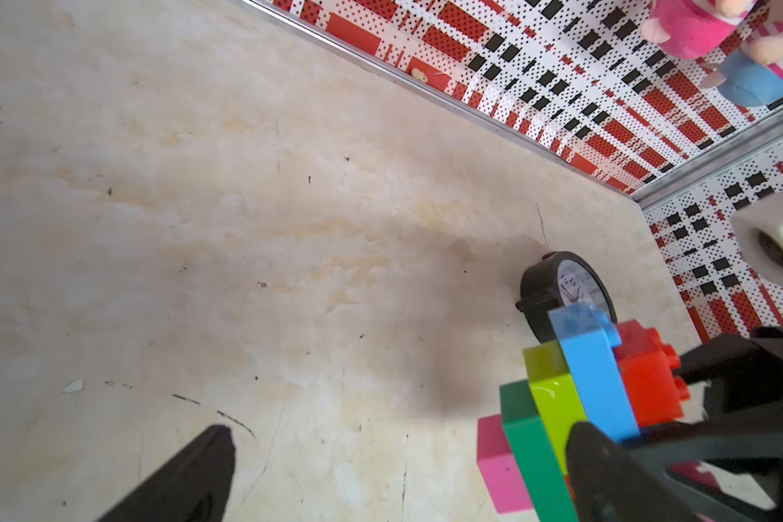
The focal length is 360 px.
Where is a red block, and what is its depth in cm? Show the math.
Pixel: (647, 359)
Opposite edges: (622, 379), (679, 361)
Span in pixels = √((679 - 622)² + (379 - 361)²) = 60 px
Real span ≈ 2.6 cm
Distance from the camera = focal length × real span / span in pixels = 360 × 2.6 / 60 = 15.6 cm
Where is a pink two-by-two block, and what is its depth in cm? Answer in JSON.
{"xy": [496, 461], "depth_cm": 18.4}
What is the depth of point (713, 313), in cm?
65.2
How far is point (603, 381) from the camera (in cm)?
15.6
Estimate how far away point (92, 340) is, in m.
0.178
